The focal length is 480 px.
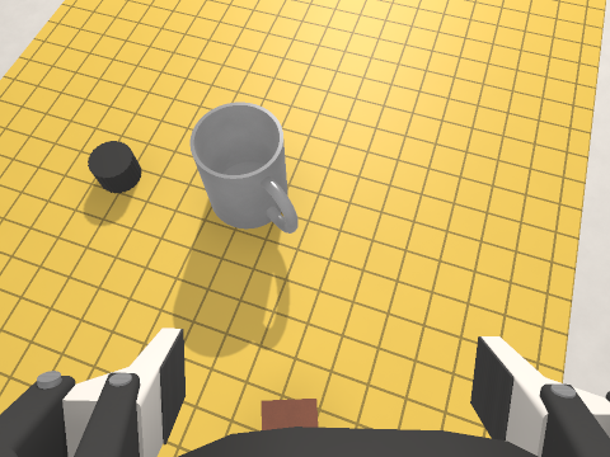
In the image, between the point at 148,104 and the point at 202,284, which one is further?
the point at 148,104

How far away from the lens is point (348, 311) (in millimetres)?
394

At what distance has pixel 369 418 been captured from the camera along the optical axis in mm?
358

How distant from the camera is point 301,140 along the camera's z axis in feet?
1.540

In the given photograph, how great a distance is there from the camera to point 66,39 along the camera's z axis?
1.748ft

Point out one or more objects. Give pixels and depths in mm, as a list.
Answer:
- cube (289, 413): 324 mm
- cap (115, 166): 425 mm
- mug (239, 152): 439 mm

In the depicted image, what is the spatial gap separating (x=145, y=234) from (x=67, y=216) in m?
0.077

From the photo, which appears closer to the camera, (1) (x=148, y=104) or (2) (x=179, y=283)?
(2) (x=179, y=283)

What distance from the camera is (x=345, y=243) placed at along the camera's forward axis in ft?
1.381

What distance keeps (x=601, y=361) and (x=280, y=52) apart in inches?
36.91

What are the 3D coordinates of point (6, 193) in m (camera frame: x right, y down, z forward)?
(-0.282, -0.033, 0.445)

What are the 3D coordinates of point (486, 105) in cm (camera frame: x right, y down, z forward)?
(18.1, -12.3, 48.6)

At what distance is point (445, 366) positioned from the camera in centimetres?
37.5

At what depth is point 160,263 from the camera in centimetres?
41.3

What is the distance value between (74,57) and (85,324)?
12.06 inches

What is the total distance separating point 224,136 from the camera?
41.1cm

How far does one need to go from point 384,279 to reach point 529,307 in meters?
0.118
